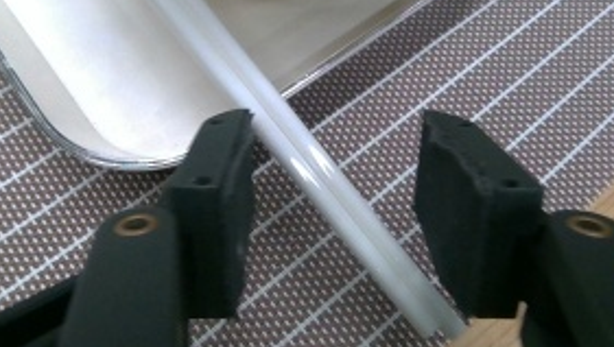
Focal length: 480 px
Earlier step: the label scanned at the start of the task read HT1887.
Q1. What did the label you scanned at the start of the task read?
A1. The label read HT1887.

Q2. What's the additional depth of the spot at pixel (582, 125) compared with the spot at pixel (258, 291) in m? A rough figure will do. Just the number.
A2. 0.02

Q3. How far do you reckon the spot at pixel (444, 169) is from the tray near (40, 60) in m? A rough figure will do. Just the number.
A3. 0.11

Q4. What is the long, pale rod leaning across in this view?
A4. The rim of a white tray

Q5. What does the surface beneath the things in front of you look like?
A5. Brown woven fabric with white stripes

Q6. Is it the tray near (40, 60) or the spot at pixel (429, 232) that's farther from the camera?
A6. tray near (40, 60)

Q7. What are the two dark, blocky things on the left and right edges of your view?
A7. Your gripper's fingers

